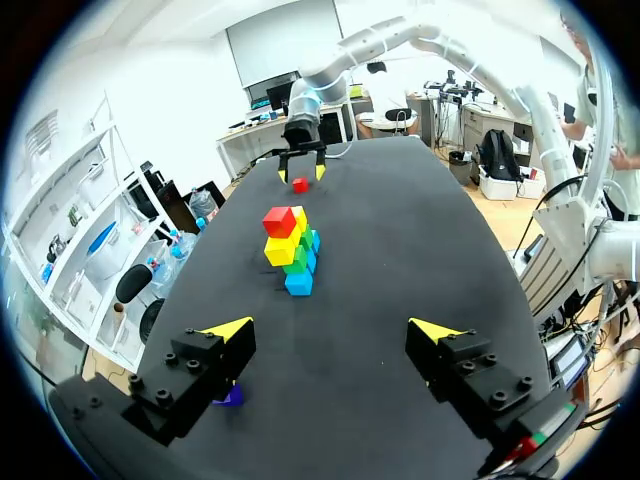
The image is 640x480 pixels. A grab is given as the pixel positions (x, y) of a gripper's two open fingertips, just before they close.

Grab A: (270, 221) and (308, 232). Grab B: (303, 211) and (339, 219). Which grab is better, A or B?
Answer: A

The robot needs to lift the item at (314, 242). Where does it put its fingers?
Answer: [[253, 242], [309, 217]]

